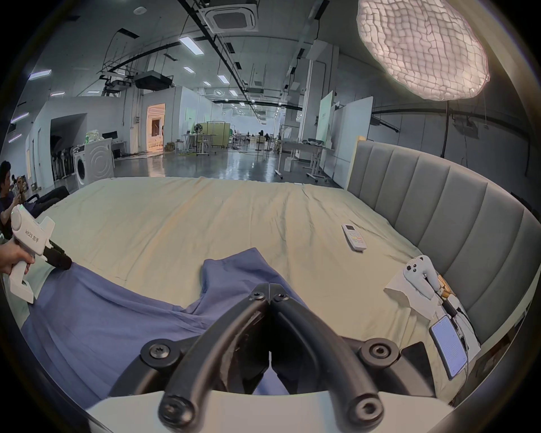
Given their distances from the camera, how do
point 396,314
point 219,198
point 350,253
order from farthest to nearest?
point 219,198 → point 350,253 → point 396,314

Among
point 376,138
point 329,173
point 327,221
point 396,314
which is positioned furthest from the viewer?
point 376,138

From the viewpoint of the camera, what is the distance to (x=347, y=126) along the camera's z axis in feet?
8.704

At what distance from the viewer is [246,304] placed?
0.259ft

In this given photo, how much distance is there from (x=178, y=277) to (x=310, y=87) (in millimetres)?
6447

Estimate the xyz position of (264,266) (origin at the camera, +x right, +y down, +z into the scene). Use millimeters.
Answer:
(-13, 104, 324)

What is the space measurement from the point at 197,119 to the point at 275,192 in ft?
23.893

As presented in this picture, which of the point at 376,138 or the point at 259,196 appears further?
the point at 376,138

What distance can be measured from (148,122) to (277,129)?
19.381 ft

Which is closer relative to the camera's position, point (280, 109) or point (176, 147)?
point (176, 147)

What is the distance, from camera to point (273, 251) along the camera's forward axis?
0.387 meters

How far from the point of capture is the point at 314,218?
57.2cm

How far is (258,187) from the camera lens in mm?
813

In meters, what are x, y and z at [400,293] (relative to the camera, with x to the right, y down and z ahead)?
(0.309, 0.182, 0.269)

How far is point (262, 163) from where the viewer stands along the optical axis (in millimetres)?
4295

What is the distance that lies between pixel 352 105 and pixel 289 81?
501.6 cm

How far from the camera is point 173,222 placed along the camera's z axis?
0.438 meters

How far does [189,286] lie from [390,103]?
9414mm

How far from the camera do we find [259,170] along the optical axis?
3.558 m

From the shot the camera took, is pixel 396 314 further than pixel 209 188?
No

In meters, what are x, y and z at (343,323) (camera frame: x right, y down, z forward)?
(0.128, 0.190, 0.225)

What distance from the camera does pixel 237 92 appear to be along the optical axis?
5.782 m

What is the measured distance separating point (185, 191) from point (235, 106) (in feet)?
23.575
